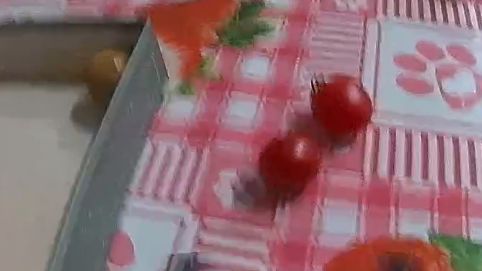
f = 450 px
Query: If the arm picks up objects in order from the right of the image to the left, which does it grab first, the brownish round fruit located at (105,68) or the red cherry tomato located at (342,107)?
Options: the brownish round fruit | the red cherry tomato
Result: the red cherry tomato
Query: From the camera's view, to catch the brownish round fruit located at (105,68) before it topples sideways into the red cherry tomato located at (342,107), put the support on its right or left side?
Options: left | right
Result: right
